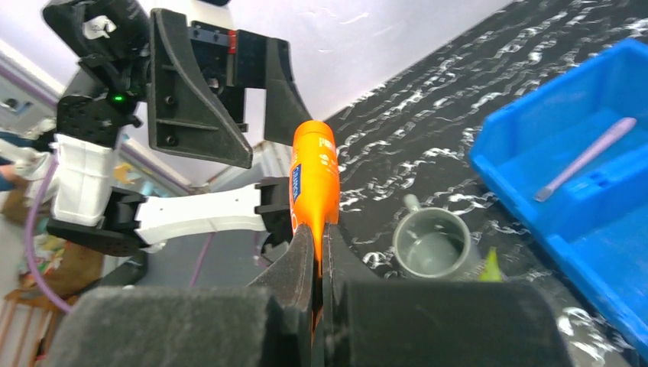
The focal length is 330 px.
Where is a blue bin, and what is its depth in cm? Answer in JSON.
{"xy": [588, 225], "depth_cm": 40.6}
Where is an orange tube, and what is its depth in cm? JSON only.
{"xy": [313, 166], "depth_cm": 16.6}
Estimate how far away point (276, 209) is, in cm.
49.3
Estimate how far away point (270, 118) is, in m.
0.333
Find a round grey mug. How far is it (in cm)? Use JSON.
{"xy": [435, 250], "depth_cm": 47.1}
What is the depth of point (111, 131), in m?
0.346
